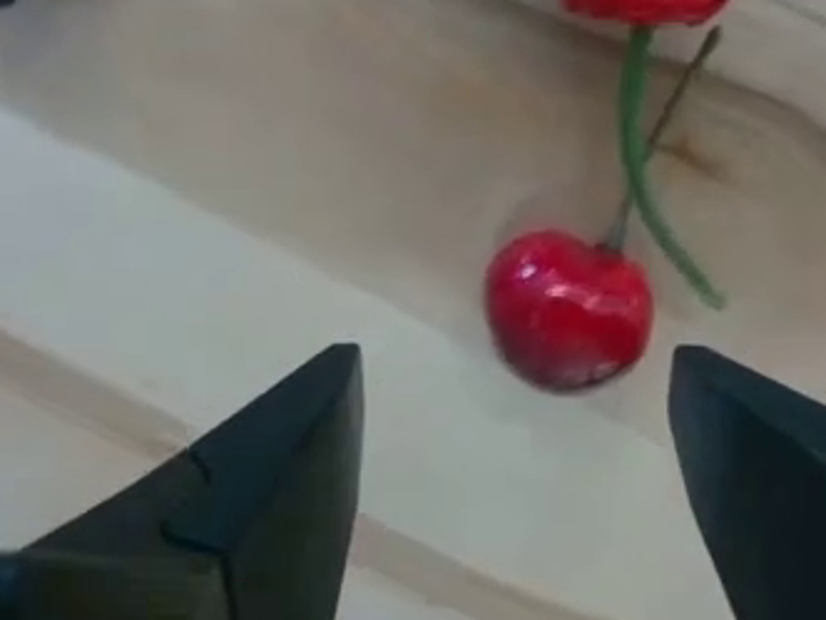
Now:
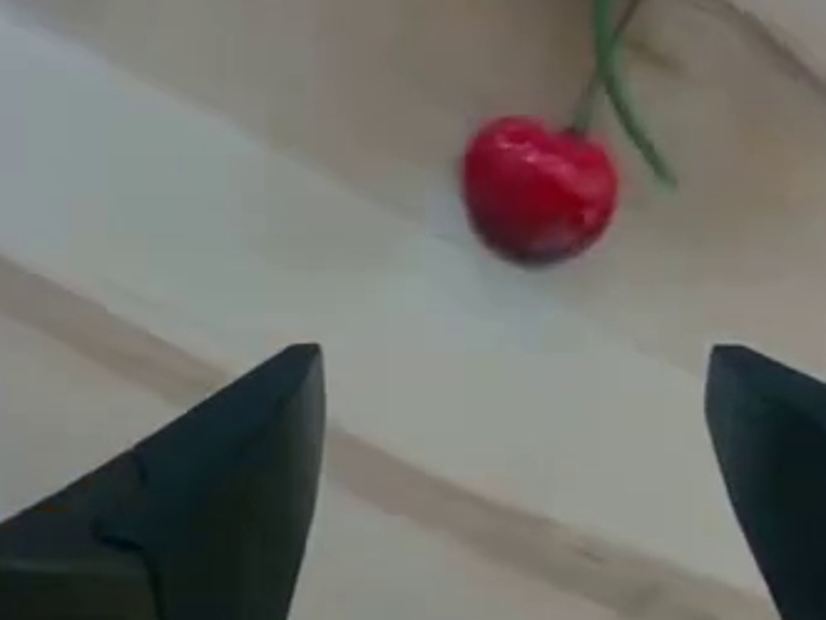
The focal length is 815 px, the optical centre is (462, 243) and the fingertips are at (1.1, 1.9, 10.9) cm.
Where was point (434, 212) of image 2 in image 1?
[462, 328]
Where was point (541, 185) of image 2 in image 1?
[567, 311]
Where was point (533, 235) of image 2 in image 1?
[558, 361]
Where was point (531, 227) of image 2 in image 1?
[555, 354]
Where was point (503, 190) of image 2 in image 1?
[527, 316]
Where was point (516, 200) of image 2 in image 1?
[540, 326]
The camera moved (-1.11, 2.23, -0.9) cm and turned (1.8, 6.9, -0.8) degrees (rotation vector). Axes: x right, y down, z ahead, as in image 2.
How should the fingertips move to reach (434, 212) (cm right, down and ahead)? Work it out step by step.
In image 1: (462, 328)
Lens distortion: small
With the camera's turn undone = (462, 328) rotated by (-1.8, -6.9, 0.8) degrees = (362, 354)
Disparity in y = 354 − 212 = 142 px
Pixels from centre = 354 − 243 = 111 px
Depth = (focal length × move down − pixels from centre × move ahead) / disparity = (815 × 2.23 − 111 × (-0.9)) / 142 = (1817.45 − (-99.9)) / 142 = 1917.35 / 142 = 13.5 cm
Right of the camera = (x − centre x) × depth / focal length = (434 − 462) × 13.5 / 815 = -0.5 cm
Down from the camera = (y − centre y) × depth / focal length = (212 − 243) × 13.5 / 815 = -0.5 cm
From the fingertips = (right, down, depth) − fingertips = (-0.5, -0.5, 13.5) − (1.1, 1.9, 10.9) = (-1.6, -2.4, 2.6) cm
Between the fingers? no
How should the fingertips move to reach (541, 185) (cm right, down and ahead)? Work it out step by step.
In image 1: (567, 311)
Lens distortion: small
With the camera's turn undone = (567, 311) rotated by (-1.8, -6.9, 0.8) degrees = (467, 337)
Disparity in y = 337 − 185 = 152 px
Pixels from centre = 337 − 243 = 94 px
Depth = (focal length × move down − pixels from centre × move ahead) / disparity = (815 × 2.23 − 94 × (-0.9)) / 152 = (1817.45 − (-84.6)) / 152 = 1902.05 / 152 = 12.5 cm
Right of the camera = (x − centre x) × depth / focal length = (541 − 462) × 12.5 / 815 = 1.2 cm
Down from the camera = (y − centre y) × depth / focal length = (185 − 243) × 12.5 / 815 = -0.9 cm
From the fingertips = (right, down, depth) − fingertips = (1.2, -0.9, 12.5) − (1.1, 1.9, 10.9) = (0.1, -2.8, 1.6) cm
Between the fingers? no
